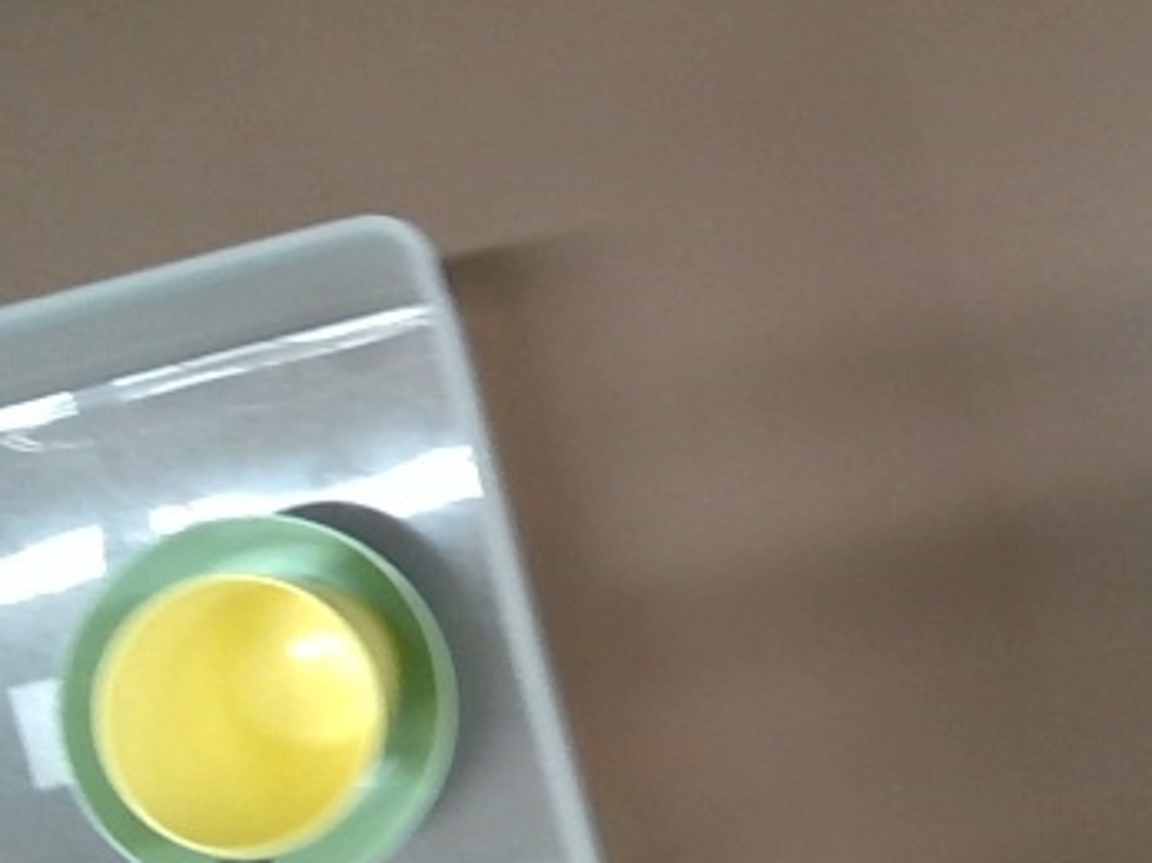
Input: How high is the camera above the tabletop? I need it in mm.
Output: 446 millimeters
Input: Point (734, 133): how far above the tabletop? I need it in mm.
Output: 0 millimeters
